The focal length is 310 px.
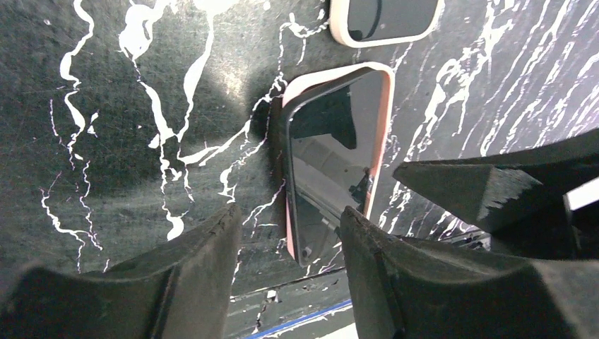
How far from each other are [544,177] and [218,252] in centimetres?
17.2

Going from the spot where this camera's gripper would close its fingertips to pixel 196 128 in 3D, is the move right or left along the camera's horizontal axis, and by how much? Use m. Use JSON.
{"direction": "left", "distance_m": 0.047}

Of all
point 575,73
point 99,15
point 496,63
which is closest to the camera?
point 99,15

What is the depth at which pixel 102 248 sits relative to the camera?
0.163 meters

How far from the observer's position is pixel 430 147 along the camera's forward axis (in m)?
0.283

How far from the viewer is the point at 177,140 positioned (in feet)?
0.502

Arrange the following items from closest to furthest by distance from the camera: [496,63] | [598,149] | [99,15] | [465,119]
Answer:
[99,15]
[598,149]
[496,63]
[465,119]

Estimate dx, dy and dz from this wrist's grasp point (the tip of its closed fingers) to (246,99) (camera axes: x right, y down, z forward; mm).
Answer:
(-23, -56, 11)

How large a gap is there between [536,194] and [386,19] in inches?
5.09

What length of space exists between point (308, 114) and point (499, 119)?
275 mm

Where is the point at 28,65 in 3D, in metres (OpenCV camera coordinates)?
(-0.096, -0.039, 0.109)

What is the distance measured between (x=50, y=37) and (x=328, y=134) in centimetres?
13.0

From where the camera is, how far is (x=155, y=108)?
13.9cm

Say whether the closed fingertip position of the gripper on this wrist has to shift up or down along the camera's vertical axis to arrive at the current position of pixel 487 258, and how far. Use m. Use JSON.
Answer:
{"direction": "down", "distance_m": 0.019}

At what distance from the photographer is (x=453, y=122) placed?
0.281 m

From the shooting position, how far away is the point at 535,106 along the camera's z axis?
14.12 inches

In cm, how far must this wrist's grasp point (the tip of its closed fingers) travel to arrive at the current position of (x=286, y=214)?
7.3

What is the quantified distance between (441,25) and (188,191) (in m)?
0.198

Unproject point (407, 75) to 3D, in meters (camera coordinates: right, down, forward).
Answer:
(0.080, -0.069, 0.215)

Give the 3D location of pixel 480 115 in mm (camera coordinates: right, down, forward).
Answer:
(185, -57, 300)

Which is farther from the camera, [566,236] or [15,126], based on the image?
[566,236]

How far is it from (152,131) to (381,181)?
192mm

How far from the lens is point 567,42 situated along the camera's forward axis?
12.46 inches

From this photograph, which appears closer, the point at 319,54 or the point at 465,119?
the point at 319,54

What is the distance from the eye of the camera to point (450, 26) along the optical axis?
0.212 metres

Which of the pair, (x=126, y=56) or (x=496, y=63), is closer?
(x=126, y=56)

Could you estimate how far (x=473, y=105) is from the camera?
0.931 feet
